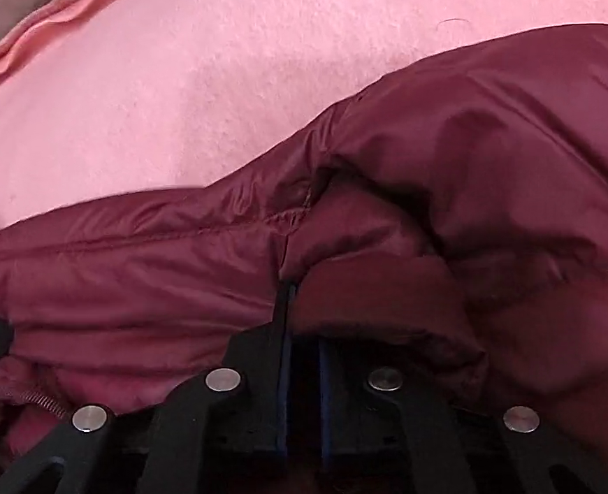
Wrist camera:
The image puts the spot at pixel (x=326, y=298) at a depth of 3.6 inches.
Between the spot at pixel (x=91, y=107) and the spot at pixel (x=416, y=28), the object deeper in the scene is the spot at pixel (x=91, y=107).
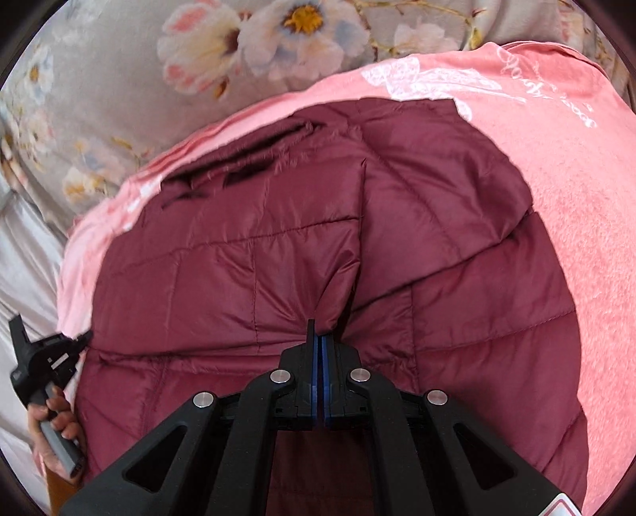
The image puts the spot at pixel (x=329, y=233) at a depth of 4.5 inches.
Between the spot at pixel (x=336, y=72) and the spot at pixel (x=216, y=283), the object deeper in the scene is the spot at pixel (x=336, y=72).
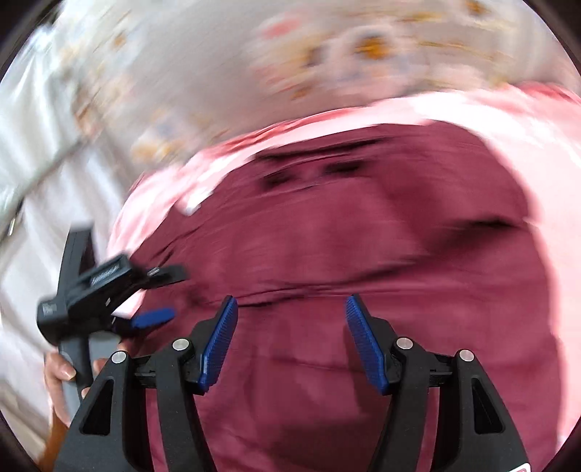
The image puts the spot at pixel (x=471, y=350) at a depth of 3.4 inches.
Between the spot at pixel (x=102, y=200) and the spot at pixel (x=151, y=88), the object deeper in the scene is the spot at pixel (x=102, y=200).
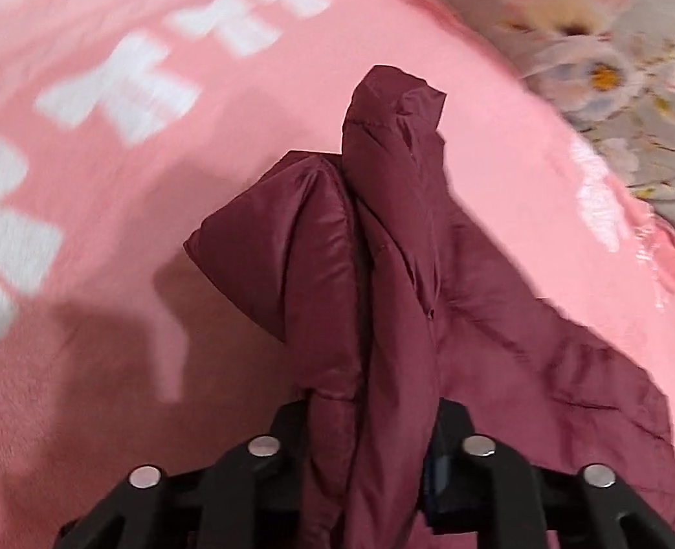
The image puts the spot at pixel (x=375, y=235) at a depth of 4.3 inches.
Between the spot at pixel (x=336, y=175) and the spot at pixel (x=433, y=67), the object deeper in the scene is the spot at pixel (x=433, y=67).
